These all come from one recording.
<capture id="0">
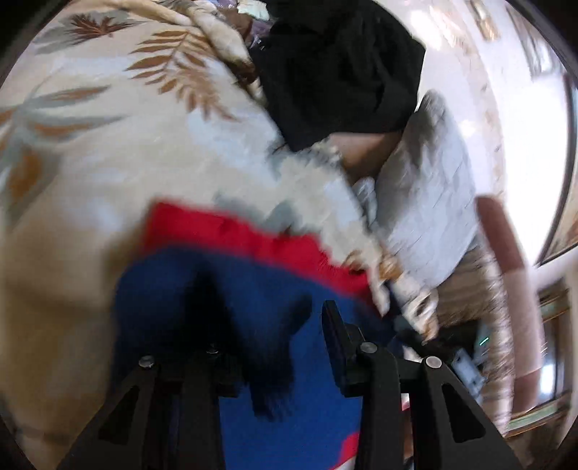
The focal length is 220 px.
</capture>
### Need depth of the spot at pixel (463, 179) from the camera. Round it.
around 0.41 meters

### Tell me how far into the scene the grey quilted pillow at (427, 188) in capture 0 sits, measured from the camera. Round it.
around 0.35 meters

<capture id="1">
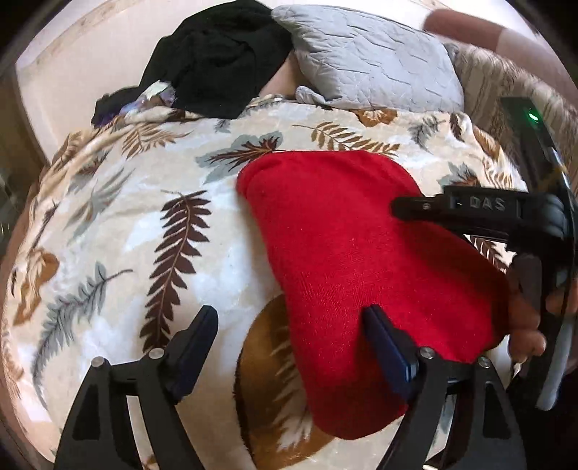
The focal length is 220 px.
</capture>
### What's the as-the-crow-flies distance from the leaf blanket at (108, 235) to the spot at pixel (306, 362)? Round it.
around 0.25 meters

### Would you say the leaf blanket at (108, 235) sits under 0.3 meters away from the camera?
yes

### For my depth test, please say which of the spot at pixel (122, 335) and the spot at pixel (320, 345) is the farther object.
the spot at pixel (122, 335)

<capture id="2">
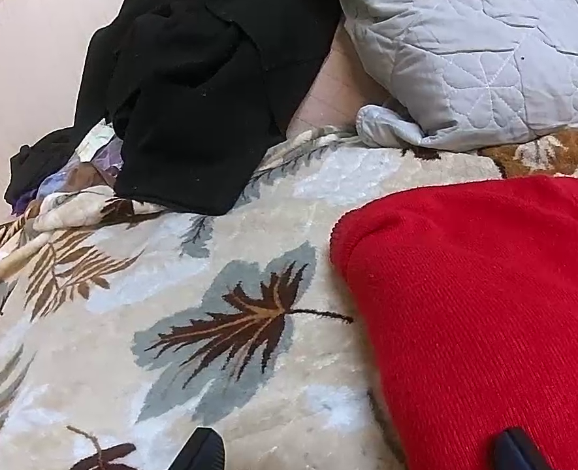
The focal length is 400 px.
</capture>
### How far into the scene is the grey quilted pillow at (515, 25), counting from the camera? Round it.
around 0.32 meters

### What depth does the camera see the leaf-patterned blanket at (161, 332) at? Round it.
around 0.27 meters

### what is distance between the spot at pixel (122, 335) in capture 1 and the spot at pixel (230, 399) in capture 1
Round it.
around 0.11 meters

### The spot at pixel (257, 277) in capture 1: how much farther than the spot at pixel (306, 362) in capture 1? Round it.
around 0.08 meters

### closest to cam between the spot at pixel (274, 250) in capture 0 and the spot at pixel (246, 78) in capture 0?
the spot at pixel (274, 250) in capture 0

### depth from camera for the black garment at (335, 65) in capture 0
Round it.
around 0.24 meters

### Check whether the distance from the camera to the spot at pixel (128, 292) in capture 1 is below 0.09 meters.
no

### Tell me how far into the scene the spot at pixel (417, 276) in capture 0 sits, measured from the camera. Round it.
around 0.52 meters

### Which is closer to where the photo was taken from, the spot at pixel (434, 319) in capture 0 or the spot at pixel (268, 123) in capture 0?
the spot at pixel (268, 123) in capture 0

